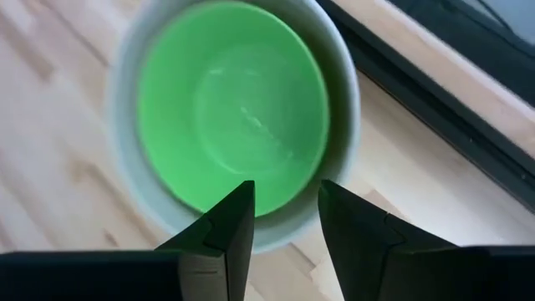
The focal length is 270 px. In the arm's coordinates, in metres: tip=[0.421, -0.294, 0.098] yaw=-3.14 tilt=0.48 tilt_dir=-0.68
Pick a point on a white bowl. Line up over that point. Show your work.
White bowl: at (347, 109)
Where the gripper would land: (311, 183)
Error right in the picture ≈ 0.018 m
Error up in the picture ≈ 0.036 m
Picture right, in the arm's axes = (cos(yaw), sin(yaw)) = (cos(-3.14), sin(-3.14)) = (-1.000, -0.002)
Picture up, in the arm's axes = (-sin(yaw), cos(yaw)) = (0.002, -1.000)
Move = error right × picture right + error up × picture up = 0.018 × (-1.000, -0.002) + 0.036 × (0.002, -1.000) = (-0.018, -0.036) m
New position = tip + move = (0.421, -0.294) + (-0.018, -0.036) = (0.403, -0.330) m
Distance to move = √((-0.018)² + (-0.036)²) = 0.040 m
Already lined up (within 0.02 m)? 0.040 ≥ 0.02, so no
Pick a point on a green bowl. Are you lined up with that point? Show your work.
Green bowl: at (230, 105)
Where the gripper would land: (311, 183)
Error right in the picture ≈ -0.068 m
Error up in the picture ≈ 0.045 m
Picture right, in the arm's axes = (cos(yaw), sin(yaw)) = (cos(-3.14), sin(-3.14)) = (-1.000, -0.002)
Picture up, in the arm's axes = (-sin(yaw), cos(yaw)) = (0.002, -1.000)
Move = error right × picture right + error up × picture up = -0.068 × (-1.000, -0.002) + 0.045 × (0.002, -1.000) = (0.068, -0.045) m
New position = tip + move = (0.421, -0.294) + (0.068, -0.045) = (0.489, -0.339) m
Distance to move = √(0.068² + (-0.045)²) = 0.082 m
Lined up (within 0.02 m)? 0.082 ≥ 0.02, so no
